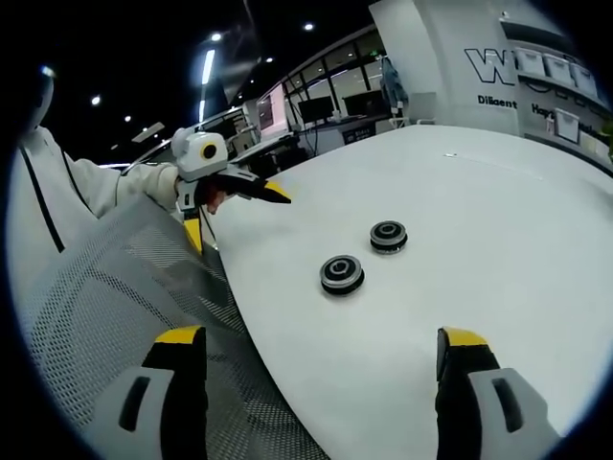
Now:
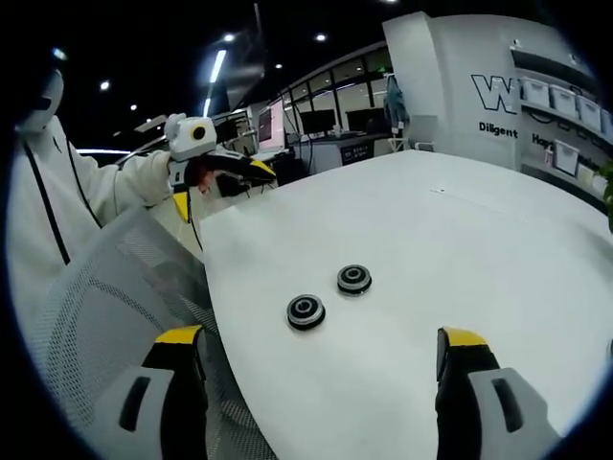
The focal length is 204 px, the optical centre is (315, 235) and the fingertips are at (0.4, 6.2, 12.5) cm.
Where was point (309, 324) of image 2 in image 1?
[346, 287]
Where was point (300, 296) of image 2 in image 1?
[334, 257]
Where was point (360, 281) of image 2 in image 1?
[396, 236]
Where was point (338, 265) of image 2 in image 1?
[369, 225]
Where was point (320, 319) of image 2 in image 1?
[359, 281]
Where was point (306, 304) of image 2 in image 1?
[343, 264]
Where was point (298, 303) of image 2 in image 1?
[333, 264]
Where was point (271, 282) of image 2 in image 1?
[296, 251]
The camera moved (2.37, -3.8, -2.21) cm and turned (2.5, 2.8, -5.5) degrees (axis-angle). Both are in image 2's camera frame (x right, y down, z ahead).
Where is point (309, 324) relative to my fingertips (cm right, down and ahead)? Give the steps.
Same point in image 1: (346, 287)
Lens distortion: too large to triangulate
Depth by eye ≈ 20.7 cm
Right of the camera ≈ -0.6 cm
Down from the camera ≈ 9.6 cm
From the fingertips = (right, down, depth) - fingertips = (-0.6, 9.6, 20.7) - (0.4, 6.2, 12.5) = (-1.0, 3.4, 8.2) cm
Between the fingers? no
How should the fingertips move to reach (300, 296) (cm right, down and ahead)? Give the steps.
Same point in image 1: (334, 257)
Lens distortion: small
Corrected for the turn = (334, 257) rotated by (-2.5, -2.8, 5.5) degrees = (321, 267)
Shift in y = 267 - 296 = -29 px
Pixels from centre = 267 - 235 = 32 px
Depth = (focal length * move down - pixels from centre * move ahead) / shift = (204 * (-3.8) - 32 * (-2.21)) / (-29) = (-775.2 - (-70.72)) / (-29) = -704.48 / (-29) = 24.3 cm
Right of the camera ≈ -1.8 cm
Down from the camera ≈ 7.5 cm
From the fingertips = (right, down, depth) - fingertips = (-1.8, 7.5, 24.3) - (0.4, 6.2, 12.5) = (-2.2, 1.3, 11.8) cm
Between the fingers? no
